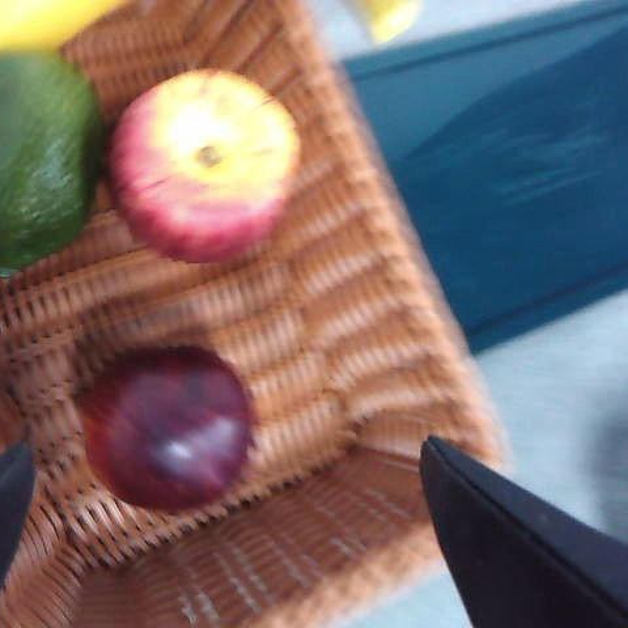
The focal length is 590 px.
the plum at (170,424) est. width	5.9 cm
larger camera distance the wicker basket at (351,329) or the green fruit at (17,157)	the wicker basket
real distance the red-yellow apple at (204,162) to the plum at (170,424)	9.1 cm
